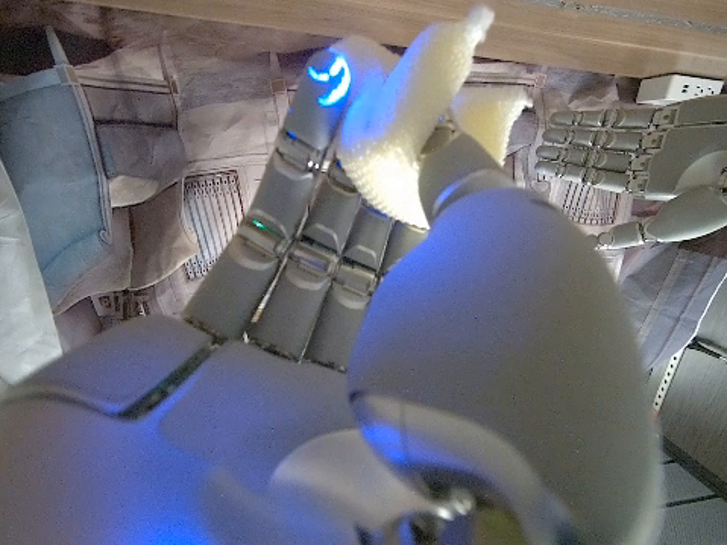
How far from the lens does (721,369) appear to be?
1697mm

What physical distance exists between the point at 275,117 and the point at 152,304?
0.42 metres

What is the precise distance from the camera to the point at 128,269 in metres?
0.69

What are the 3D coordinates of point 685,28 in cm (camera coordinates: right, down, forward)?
(45.6, -32.0, 50.8)

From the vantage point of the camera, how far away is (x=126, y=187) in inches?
25.88

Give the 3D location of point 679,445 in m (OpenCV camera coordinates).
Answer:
(1.711, 0.872, 1.872)

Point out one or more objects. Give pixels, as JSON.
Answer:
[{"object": "sponge", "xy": [422, 110]}]

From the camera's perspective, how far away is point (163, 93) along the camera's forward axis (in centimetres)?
59.9

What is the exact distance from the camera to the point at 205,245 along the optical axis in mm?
658

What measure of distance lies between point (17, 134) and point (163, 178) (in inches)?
8.31

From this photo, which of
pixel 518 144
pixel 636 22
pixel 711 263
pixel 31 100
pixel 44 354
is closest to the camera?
pixel 636 22

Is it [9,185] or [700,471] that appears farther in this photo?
[700,471]

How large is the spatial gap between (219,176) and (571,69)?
2.476 ft

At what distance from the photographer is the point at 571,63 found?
70.4 cm

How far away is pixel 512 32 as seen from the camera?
0.57 m

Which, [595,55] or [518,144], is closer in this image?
[595,55]

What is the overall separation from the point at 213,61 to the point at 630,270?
1158mm

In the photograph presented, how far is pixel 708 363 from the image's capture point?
1.74 m
